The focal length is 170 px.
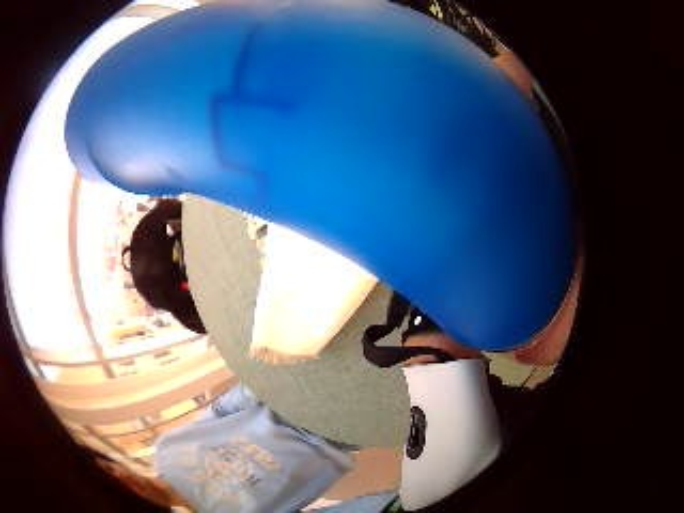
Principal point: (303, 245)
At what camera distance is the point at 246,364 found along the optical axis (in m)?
0.267

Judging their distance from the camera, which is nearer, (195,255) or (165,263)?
(195,255)

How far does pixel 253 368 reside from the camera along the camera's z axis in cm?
25.9

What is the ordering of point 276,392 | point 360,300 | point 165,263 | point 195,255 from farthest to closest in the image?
1. point 165,263
2. point 195,255
3. point 276,392
4. point 360,300

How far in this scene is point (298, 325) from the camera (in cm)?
16.8

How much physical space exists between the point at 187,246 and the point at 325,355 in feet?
1.280

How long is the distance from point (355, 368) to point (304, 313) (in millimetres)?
109

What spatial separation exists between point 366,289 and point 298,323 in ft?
0.264

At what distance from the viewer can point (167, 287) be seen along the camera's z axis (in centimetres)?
49.3

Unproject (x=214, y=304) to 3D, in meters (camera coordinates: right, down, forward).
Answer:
(-0.182, 0.122, 0.304)

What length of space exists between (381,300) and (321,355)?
112 millimetres

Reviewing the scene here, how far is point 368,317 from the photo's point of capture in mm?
168

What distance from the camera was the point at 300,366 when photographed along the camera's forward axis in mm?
211

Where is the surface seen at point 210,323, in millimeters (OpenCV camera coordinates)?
(-207, 175, 316)

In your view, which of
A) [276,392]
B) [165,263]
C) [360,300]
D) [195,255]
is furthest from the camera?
[165,263]

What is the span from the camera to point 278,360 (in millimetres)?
177

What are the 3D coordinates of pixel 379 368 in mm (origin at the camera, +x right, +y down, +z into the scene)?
(92, 150, 159)

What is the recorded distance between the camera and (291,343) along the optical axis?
0.562 ft

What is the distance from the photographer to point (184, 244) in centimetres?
36.9

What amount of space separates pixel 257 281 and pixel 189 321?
1.953 feet

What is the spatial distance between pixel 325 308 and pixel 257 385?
0.871 feet

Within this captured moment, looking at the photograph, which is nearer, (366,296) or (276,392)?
(366,296)

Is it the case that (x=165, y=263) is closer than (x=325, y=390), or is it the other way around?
(x=325, y=390)
